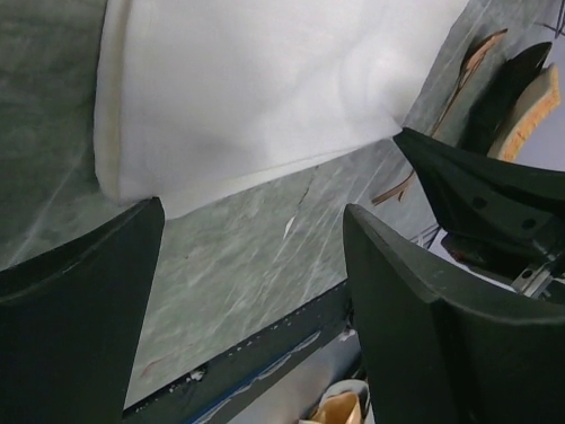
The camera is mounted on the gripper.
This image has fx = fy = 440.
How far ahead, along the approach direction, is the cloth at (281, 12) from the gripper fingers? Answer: Approx. 7.5 cm
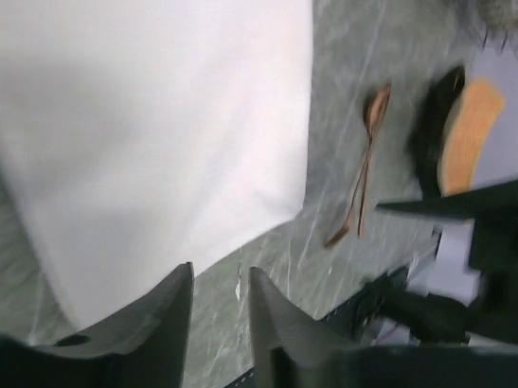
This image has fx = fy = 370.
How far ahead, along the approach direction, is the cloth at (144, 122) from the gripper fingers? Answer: Approx. 12.0 cm
